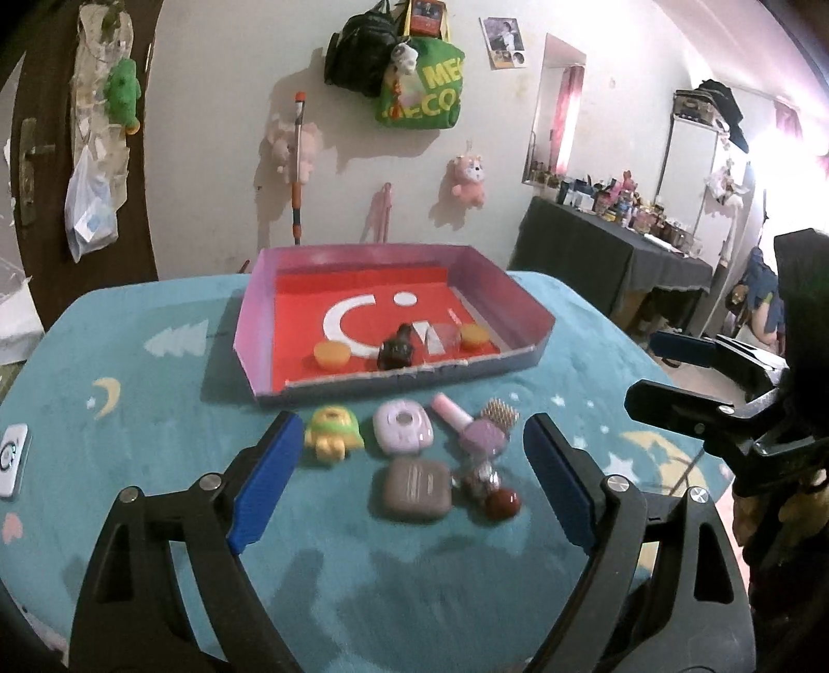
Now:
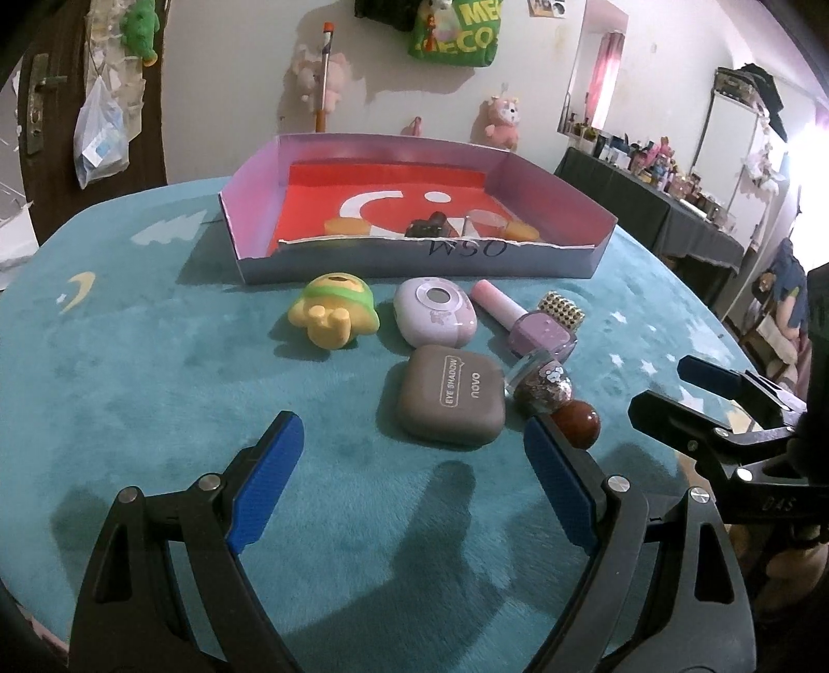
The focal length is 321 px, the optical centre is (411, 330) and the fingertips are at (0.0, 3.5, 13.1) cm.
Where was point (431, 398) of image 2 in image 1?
[401, 496]
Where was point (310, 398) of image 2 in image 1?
[323, 495]
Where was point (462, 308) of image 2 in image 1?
[422, 427]
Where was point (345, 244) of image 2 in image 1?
[333, 383]
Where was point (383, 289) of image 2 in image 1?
[364, 407]
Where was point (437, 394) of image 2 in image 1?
[405, 493]
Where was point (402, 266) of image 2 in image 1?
[377, 388]
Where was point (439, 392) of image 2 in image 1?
[406, 491]
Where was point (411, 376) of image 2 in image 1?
[388, 482]
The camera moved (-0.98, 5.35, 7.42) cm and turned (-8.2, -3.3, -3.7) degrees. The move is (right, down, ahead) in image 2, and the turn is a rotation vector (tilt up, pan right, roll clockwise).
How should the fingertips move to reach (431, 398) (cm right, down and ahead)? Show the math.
In image 1: (401, 496)
Lens distortion: too large to triangulate
Depth by eye ≈ 13.5 cm
Right of the camera = (x - centre x) · depth / focal length = (431 - 411) · 13.5 / 321 = 0.8 cm
Down from the camera = (y - centre y) · depth / focal length = (398 - 330) · 13.5 / 321 = 2.9 cm
Offset = (right, down, depth) - fingertips = (0.8, 2.9, 13.5) - (0.0, 3.5, 13.1) = (0.8, -0.6, 0.4) cm
Between the fingers? maybe
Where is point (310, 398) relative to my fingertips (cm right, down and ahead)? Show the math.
In image 1: (323, 495)
Lens distortion: too large to triangulate
Depth by eye ≈ 14.6 cm
Right of the camera ≈ -4.9 cm
Down from the camera ≈ 3.3 cm
Offset = (right, down, depth) - fingertips = (-4.9, 3.3, 14.6) - (0.0, 3.5, 13.1) = (-4.9, -0.2, 1.5) cm
Between the fingers? no
